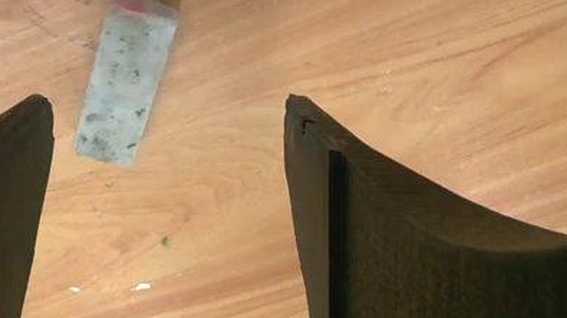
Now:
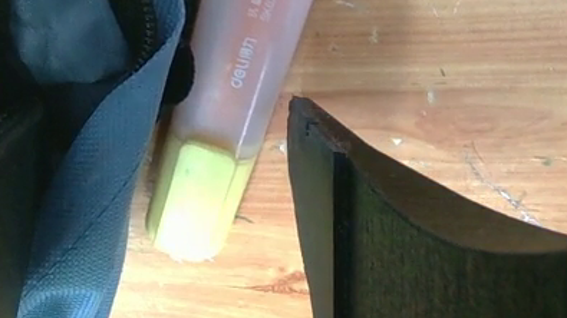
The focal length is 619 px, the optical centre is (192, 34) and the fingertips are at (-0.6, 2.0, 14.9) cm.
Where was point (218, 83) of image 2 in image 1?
out of view
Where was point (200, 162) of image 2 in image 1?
out of view
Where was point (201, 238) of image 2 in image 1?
out of view
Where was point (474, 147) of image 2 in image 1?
[32, 10]
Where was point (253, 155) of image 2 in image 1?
out of view
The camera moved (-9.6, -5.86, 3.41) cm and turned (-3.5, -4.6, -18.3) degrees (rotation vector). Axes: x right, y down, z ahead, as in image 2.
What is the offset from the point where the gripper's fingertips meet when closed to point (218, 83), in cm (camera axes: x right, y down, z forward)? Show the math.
Same point in image 1: out of view, so can't triangulate
Depth by eye: about 14.3 cm
Right of the camera = (x - centre x) * depth / focal length = (218 - 192) * 14.3 / 619 = 0.6 cm
Down from the camera = (y - centre y) * depth / focal length = (83 - 34) * 14.3 / 619 = 1.1 cm
Offset = (right, down, depth) - fingertips = (0.6, 1.1, 14.3) - (-0.6, 2.0, 14.9) = (1.2, -0.9, -0.6) cm
Between the fingers? yes
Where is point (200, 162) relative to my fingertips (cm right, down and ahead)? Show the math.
Same point in image 1: out of view, so can't triangulate
Depth by eye: about 15.2 cm
Right of the camera = (x - centre x) * depth / focal length = (200 - 192) * 15.2 / 619 = 0.2 cm
Down from the camera = (y - centre y) * depth / focal length = (162 - 34) * 15.2 / 619 = 3.1 cm
Offset = (right, down, depth) - fingertips = (0.2, 3.1, 15.2) - (-0.6, 2.0, 14.9) = (0.8, 1.1, 0.3) cm
Between the fingers? maybe
